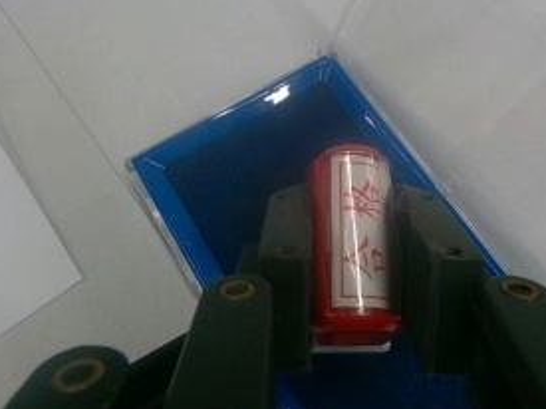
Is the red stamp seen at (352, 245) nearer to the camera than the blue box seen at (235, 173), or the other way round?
red stamp

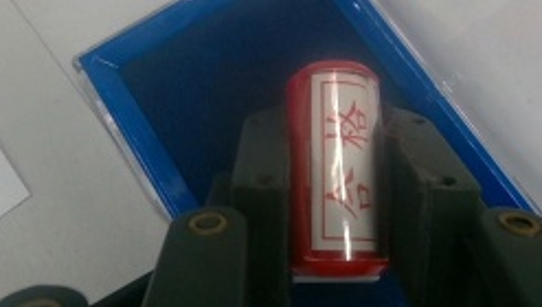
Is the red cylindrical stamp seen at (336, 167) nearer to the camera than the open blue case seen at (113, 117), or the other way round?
red cylindrical stamp

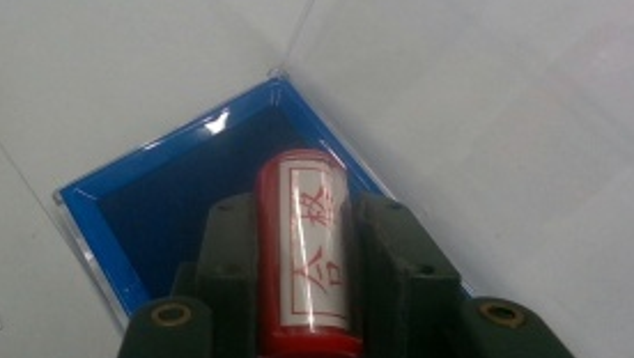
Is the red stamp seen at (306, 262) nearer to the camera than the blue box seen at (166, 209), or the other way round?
red stamp

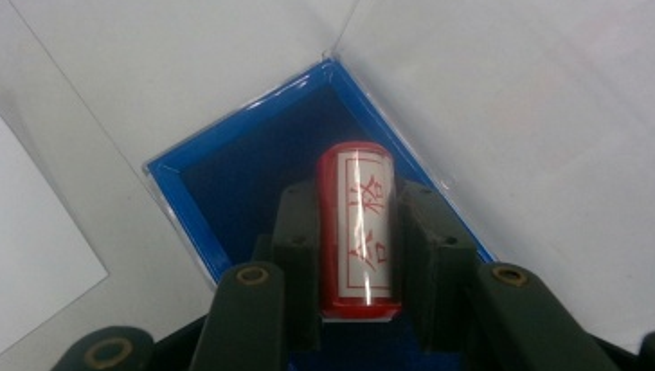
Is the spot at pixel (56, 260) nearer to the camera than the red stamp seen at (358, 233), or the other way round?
red stamp seen at (358, 233)

